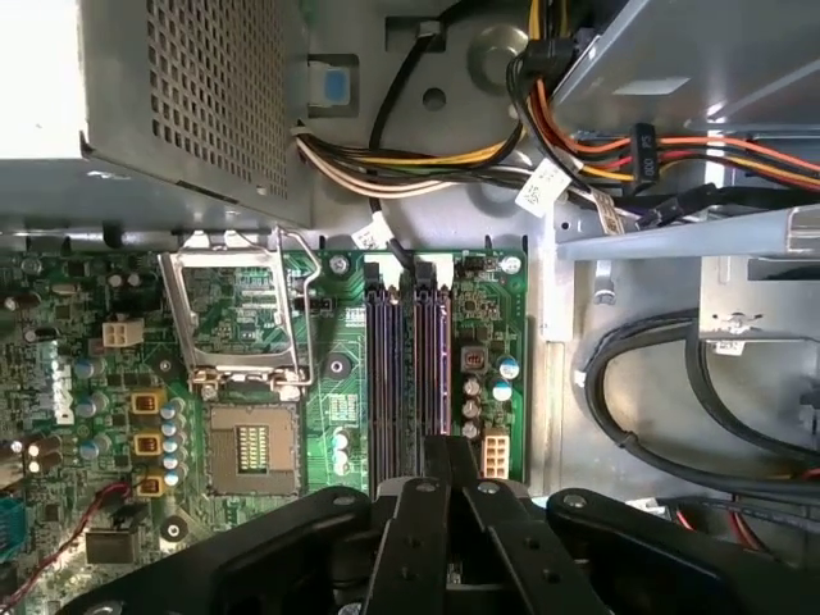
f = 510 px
Before I do anything, I need to know how wide the empty processor socket near (250,443) is. Round it. Don't use digits. Four centimetres
Tell me the distance between the camera and the empty processor socket near (250,443). Round it. Don't use digits. Twenty-two centimetres
